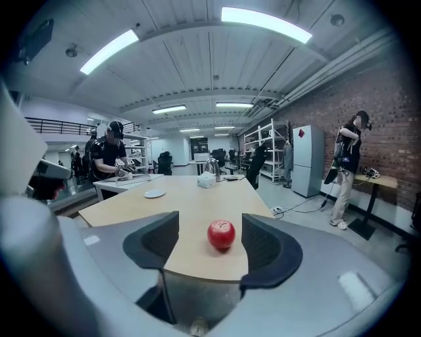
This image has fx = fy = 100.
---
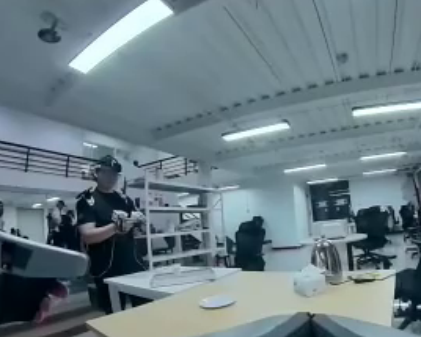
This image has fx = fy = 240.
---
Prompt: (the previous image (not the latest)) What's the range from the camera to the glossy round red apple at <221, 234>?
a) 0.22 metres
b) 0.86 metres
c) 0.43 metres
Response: a

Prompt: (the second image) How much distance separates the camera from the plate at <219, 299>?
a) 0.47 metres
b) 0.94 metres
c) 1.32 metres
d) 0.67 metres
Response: b

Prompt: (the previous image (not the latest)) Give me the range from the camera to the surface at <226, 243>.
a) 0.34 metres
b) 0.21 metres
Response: b

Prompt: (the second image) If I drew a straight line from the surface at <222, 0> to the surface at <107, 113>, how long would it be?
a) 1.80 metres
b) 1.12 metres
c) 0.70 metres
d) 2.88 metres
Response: d

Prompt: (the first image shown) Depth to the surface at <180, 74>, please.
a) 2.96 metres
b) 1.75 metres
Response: b

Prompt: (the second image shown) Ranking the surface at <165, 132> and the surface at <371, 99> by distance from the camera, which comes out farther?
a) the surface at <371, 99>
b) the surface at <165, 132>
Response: b

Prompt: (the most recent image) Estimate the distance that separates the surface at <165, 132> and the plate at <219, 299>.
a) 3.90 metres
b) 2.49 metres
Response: a

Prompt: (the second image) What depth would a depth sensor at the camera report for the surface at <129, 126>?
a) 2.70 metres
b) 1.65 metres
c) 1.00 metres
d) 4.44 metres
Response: d

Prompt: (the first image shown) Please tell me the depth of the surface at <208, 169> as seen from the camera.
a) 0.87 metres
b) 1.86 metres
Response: a

